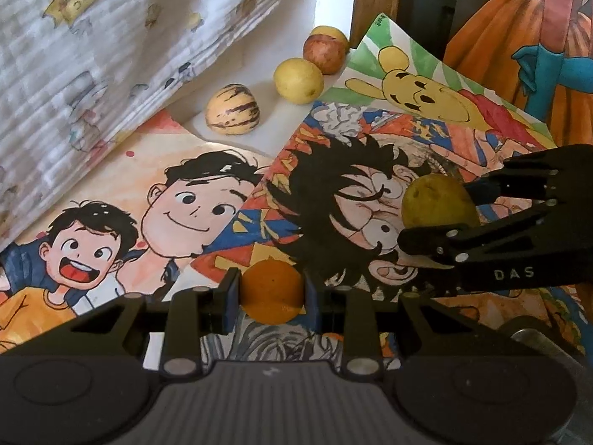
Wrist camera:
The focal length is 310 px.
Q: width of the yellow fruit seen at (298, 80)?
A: 6.0 cm
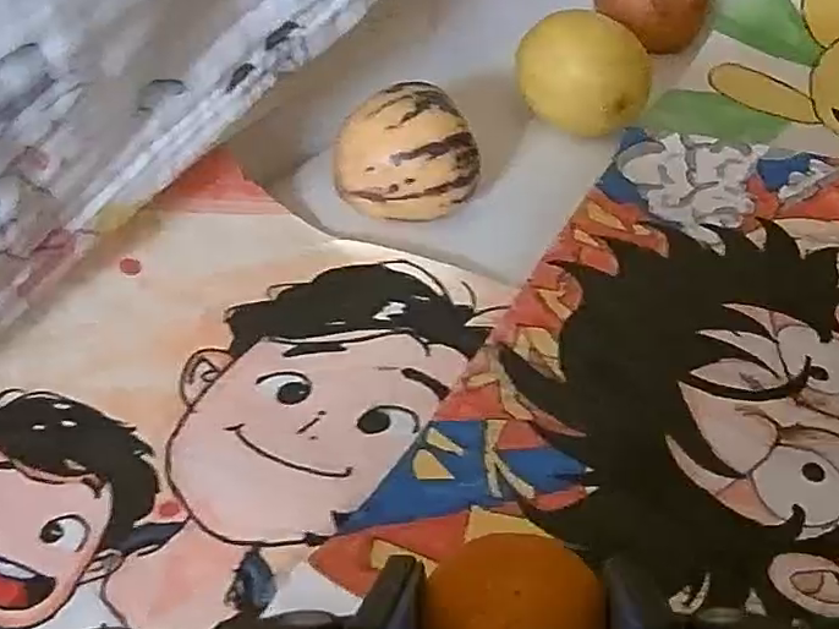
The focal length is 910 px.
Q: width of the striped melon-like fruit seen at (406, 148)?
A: 5.1 cm
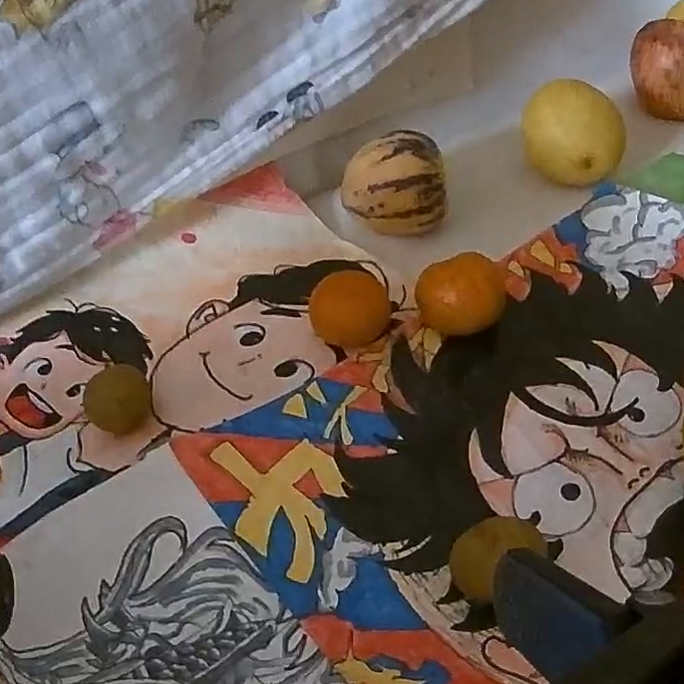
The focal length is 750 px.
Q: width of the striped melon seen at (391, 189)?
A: 4.9 cm
